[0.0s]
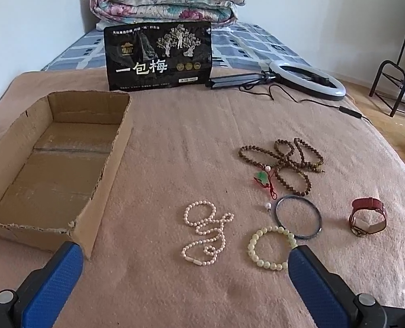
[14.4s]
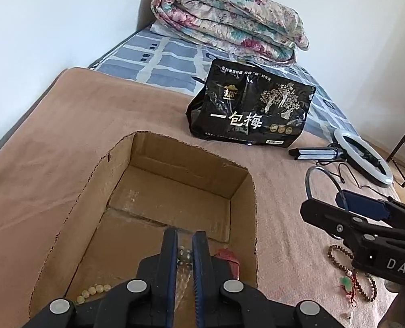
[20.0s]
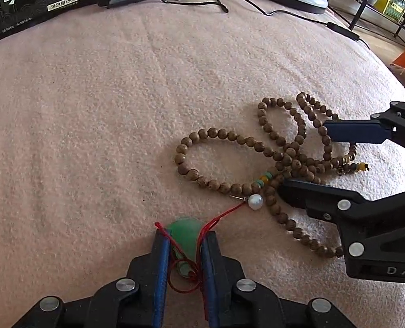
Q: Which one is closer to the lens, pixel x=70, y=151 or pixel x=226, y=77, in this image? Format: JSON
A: {"answer": "pixel x=70, y=151"}
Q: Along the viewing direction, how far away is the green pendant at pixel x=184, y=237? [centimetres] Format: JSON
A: {"answer_cm": 12}
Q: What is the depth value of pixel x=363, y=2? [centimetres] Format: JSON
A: {"answer_cm": 112}
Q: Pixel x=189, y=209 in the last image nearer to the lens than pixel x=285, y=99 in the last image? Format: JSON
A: {"answer": true}
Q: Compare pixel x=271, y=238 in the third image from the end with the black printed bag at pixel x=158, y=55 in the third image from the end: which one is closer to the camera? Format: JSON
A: {"answer": "pixel x=271, y=238 in the third image from the end"}
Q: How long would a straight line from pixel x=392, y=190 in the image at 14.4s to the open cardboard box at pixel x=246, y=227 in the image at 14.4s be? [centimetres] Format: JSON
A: {"answer_cm": 64}
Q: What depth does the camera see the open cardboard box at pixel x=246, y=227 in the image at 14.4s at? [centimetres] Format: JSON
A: {"answer_cm": 27}
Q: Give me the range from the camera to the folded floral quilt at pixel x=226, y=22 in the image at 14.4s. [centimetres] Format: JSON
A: {"answer_cm": 97}
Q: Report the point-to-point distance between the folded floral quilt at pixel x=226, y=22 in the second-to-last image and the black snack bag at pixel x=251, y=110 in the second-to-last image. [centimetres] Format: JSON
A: {"answer_cm": 75}
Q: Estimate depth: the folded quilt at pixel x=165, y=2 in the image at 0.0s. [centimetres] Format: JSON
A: {"answer_cm": 99}
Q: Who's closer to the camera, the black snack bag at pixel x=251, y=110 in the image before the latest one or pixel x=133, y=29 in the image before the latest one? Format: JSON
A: {"answer": "black snack bag at pixel x=251, y=110 in the image before the latest one"}
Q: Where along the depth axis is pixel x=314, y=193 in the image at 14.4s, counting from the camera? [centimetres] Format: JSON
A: {"answer_cm": 44}
